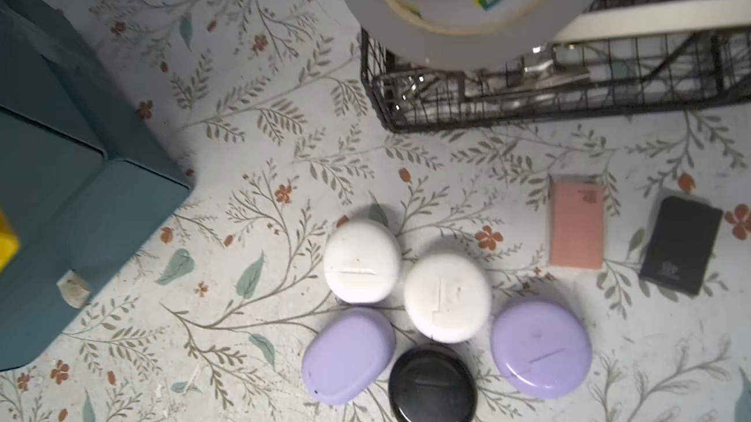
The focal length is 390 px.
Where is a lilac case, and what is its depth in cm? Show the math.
Location: (348, 356)
Edge pixels: (309, 392), (386, 318)
Apparent span = √((386 - 309)² + (392 - 318)²) = 107 px
True span ≈ 5.9 cm
Depth = focal length · true span / apparent span = 390 · 5.9 / 107 = 21.5 cm
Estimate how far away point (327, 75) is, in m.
0.28
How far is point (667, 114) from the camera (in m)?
0.22
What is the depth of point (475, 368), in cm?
22.7
